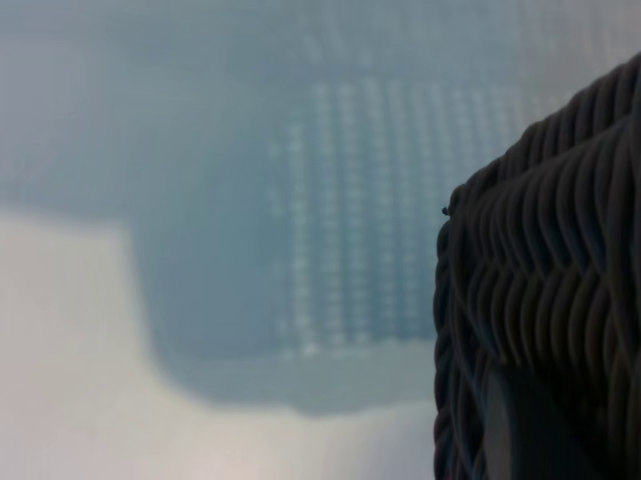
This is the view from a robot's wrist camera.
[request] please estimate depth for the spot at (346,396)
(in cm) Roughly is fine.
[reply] Looks like 17 cm.
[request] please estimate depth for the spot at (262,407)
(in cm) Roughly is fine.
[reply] Looks like 16 cm.
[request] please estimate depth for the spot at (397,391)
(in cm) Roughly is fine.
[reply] Looks like 18 cm.
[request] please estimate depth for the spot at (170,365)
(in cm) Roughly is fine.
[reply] Looks like 15 cm.
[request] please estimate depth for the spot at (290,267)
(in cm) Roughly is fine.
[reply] Looks like 16 cm.
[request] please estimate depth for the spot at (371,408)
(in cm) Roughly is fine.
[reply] Looks like 17 cm.
